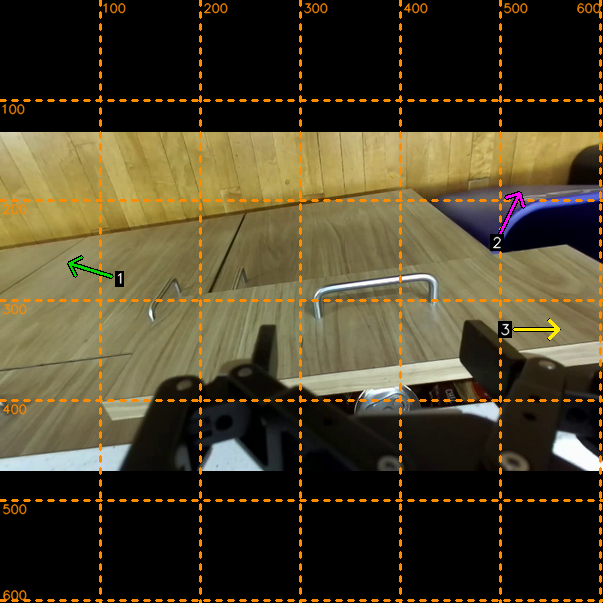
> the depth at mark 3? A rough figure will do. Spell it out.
Nine inches.
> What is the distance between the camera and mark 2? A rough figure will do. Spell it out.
Thirty inches.
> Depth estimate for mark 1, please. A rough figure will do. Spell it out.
Thirty inches.
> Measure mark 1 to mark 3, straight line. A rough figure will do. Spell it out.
Thirty-four inches.
